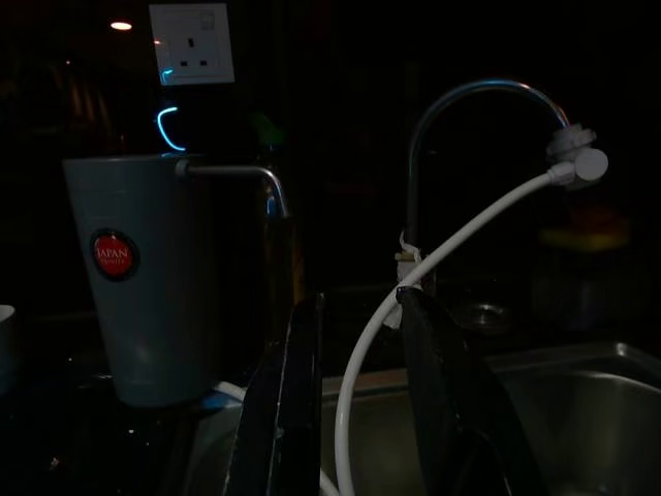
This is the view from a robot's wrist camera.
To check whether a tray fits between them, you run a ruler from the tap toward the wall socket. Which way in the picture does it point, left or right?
Left
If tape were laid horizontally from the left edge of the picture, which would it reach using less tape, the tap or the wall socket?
The wall socket
